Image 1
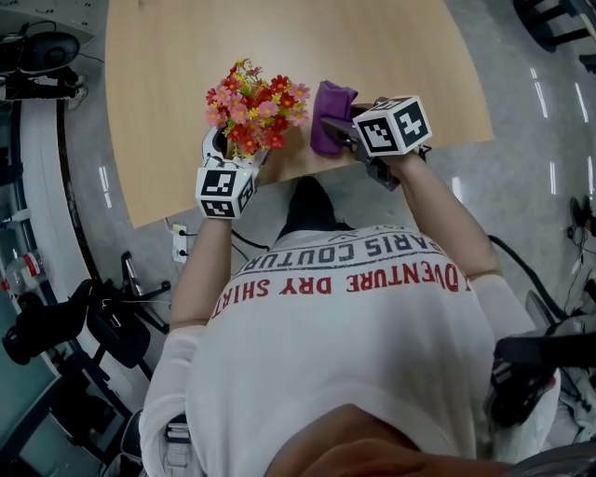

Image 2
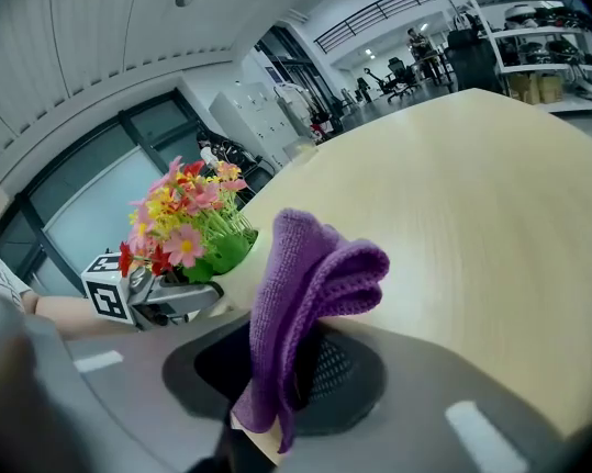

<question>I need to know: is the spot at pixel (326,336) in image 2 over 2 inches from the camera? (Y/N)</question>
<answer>Y</answer>
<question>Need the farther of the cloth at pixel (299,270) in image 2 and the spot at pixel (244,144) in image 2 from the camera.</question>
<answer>the spot at pixel (244,144) in image 2</answer>
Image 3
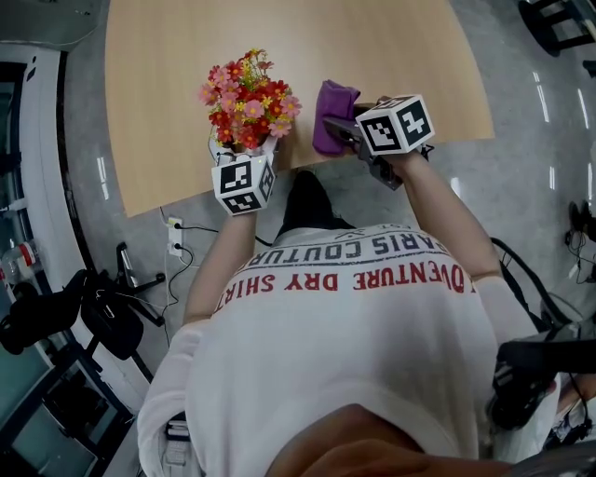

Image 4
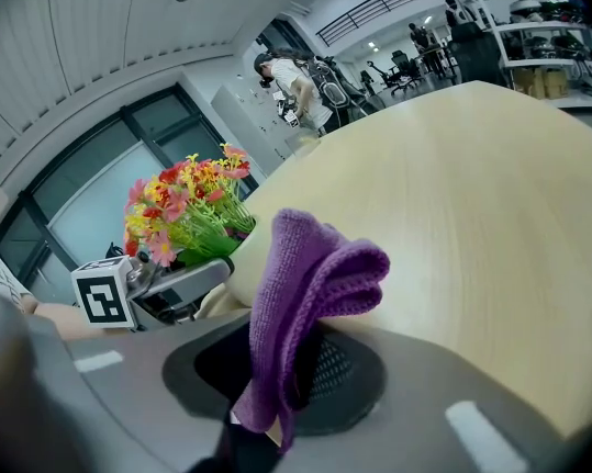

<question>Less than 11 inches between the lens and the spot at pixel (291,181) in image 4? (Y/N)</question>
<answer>N</answer>
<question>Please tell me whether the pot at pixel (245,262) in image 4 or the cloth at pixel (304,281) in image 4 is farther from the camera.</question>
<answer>the pot</answer>
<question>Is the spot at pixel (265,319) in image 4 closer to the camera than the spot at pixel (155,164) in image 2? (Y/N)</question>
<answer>Y</answer>
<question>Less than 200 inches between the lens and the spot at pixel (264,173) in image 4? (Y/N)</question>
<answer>Y</answer>
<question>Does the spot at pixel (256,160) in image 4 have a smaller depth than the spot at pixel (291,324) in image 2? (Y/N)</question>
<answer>N</answer>
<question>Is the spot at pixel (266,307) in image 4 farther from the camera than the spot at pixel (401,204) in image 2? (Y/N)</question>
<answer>N</answer>
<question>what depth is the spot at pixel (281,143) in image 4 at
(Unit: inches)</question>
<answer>86.6 inches</answer>
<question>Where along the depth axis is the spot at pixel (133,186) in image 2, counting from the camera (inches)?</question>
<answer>60.5 inches</answer>
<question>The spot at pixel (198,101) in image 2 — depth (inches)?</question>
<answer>71.0 inches</answer>
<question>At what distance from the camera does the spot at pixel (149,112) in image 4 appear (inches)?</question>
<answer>61.5 inches</answer>
